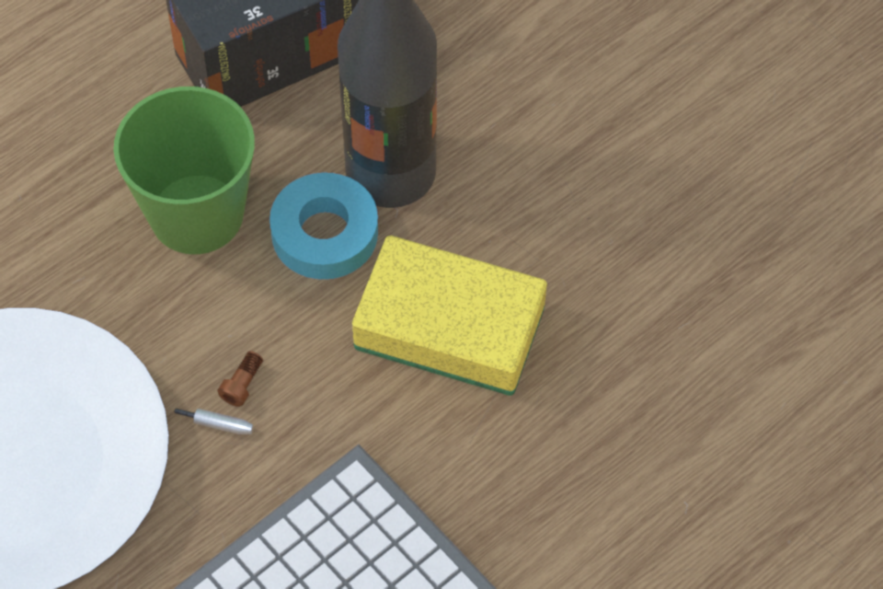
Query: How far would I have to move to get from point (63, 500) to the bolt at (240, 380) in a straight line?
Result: 0.4 ft
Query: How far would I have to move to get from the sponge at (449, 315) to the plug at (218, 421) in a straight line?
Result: 0.5 ft
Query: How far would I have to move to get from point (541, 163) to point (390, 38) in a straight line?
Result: 0.6 ft
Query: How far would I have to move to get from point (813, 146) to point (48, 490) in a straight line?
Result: 1.8 ft
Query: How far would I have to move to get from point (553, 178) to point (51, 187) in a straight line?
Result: 1.1 ft
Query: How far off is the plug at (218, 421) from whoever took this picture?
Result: 4.2 ft
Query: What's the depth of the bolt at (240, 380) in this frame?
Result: 4.3 ft
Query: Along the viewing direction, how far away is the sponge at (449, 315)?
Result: 4.3 ft
